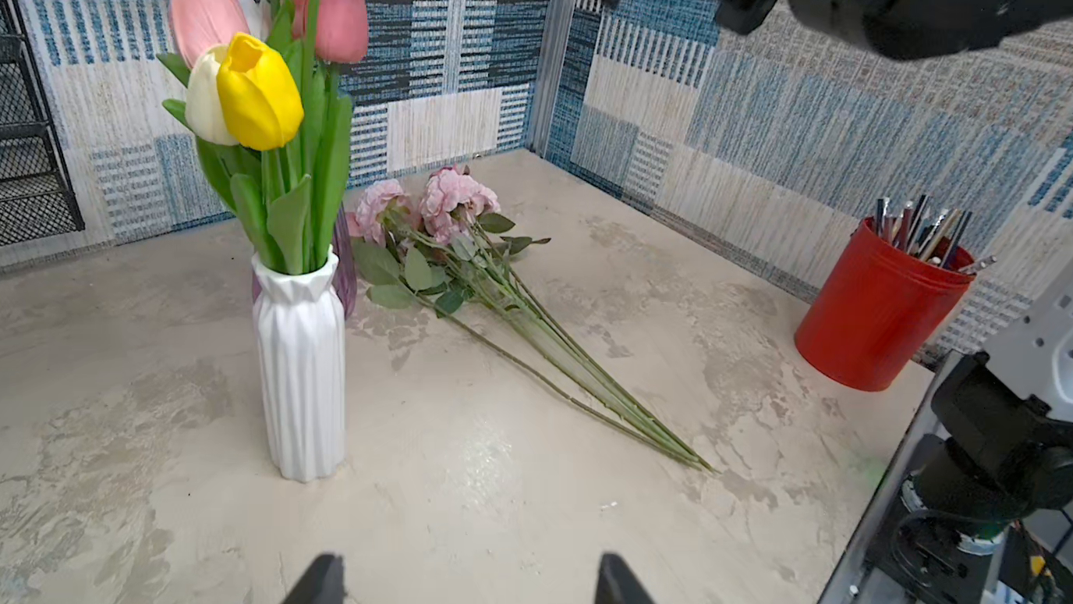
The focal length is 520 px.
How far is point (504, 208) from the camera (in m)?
0.830
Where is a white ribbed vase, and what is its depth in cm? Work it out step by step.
Location: (301, 365)
Opposite edges: (261, 369), (345, 366)
Span in the image = √((345 − 261)² + (369 − 366)²) = 84 px
True span ≈ 5.5 cm
Distance = focal length × true span / span in the image = 520 × 5.5 / 84 = 34.0 cm
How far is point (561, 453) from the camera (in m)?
0.470
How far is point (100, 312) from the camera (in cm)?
53.5
